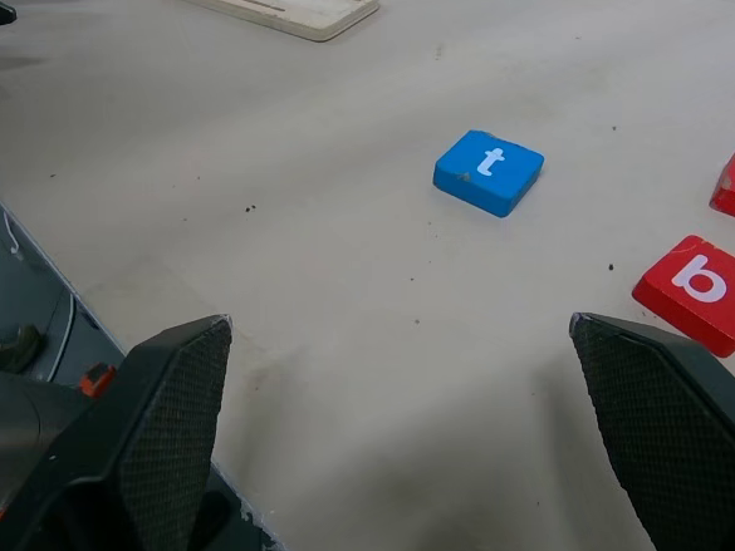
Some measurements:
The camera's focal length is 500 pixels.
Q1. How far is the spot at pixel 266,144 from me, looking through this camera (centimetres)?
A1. 18.9 cm

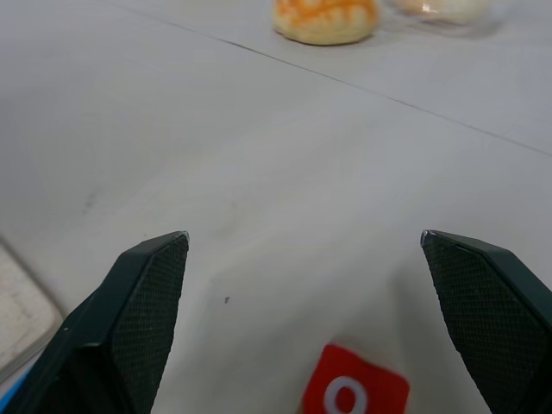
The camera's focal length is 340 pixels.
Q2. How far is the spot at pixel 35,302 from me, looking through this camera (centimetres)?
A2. 12.8 cm

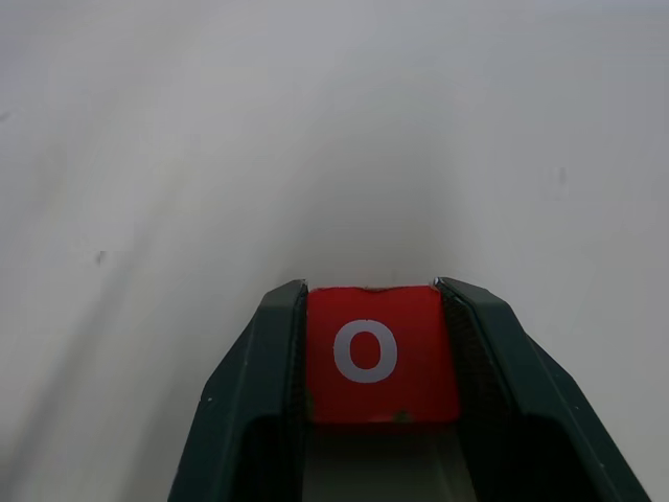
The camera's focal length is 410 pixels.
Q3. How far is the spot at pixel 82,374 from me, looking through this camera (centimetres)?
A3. 9.4 cm

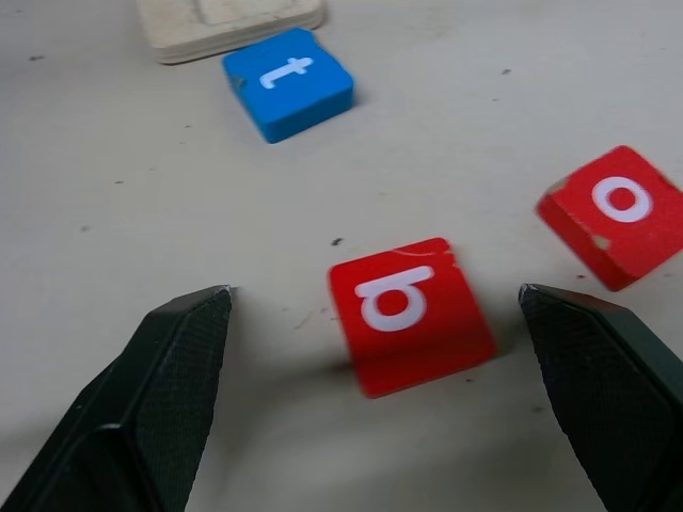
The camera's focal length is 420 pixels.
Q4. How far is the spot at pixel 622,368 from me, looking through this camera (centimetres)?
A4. 6.5 cm

